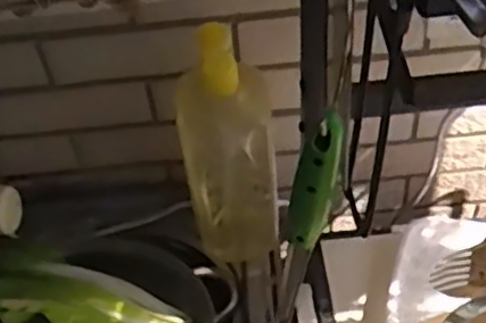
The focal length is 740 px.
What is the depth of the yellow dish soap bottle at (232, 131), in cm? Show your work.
Opposite edges: (216, 21), (236, 265)
True size ≈ 26.0 cm
Size in pixels = sqrt((236 - 216)^2 + (265 - 21)^2) = 245 px
Distance from the camera = focal length * true size / size in pixels = 740 * 26.0 / 245 = 78.5 cm
